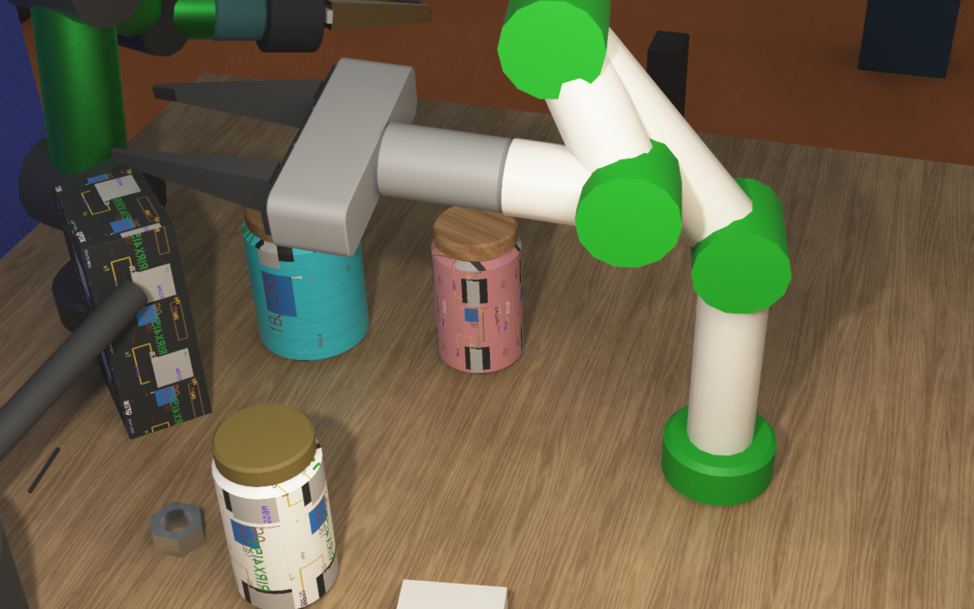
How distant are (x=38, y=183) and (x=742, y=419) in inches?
21.97

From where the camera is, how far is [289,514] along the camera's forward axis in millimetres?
763

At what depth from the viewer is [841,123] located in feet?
9.794

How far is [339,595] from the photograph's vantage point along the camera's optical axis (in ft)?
2.704

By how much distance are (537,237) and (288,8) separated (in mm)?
342

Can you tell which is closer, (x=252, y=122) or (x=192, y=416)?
(x=192, y=416)

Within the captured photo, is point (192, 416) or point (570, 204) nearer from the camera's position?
point (570, 204)

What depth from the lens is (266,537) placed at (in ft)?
2.522

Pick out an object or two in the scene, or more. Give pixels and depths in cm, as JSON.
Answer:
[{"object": "box", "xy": [146, 256], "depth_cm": 87.5}]

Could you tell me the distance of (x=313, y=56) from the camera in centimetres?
336.1

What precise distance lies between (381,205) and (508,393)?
11.75 inches

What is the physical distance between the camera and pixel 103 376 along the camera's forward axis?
1.002 meters

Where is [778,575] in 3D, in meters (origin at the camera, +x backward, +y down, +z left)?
(-0.826, 0.173, -0.186)

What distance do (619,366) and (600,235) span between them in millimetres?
298

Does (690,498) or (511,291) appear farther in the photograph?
(511,291)

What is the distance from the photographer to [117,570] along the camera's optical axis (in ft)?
2.780

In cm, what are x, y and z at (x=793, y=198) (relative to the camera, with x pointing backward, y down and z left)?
(-119.0, -9.8, -28.2)

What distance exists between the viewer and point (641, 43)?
132.38 inches
